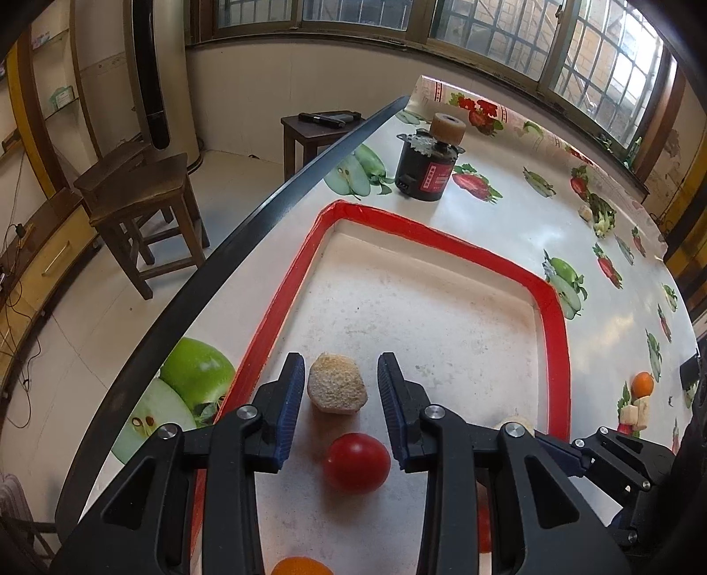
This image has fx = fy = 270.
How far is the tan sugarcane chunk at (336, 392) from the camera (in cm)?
13.1
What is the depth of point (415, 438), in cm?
7.2
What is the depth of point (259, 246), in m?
0.17
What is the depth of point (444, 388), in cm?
15.3
